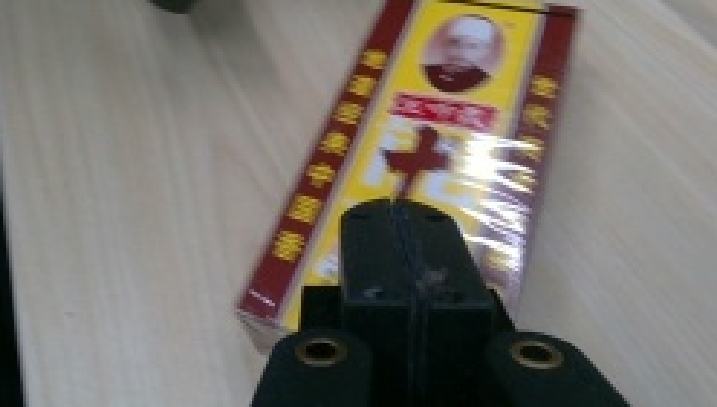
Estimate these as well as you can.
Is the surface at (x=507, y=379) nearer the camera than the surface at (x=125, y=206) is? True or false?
True
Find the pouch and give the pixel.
Not in view
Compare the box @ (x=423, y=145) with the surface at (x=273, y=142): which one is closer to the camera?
box @ (x=423, y=145)
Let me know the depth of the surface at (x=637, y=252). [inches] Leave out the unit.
6.5
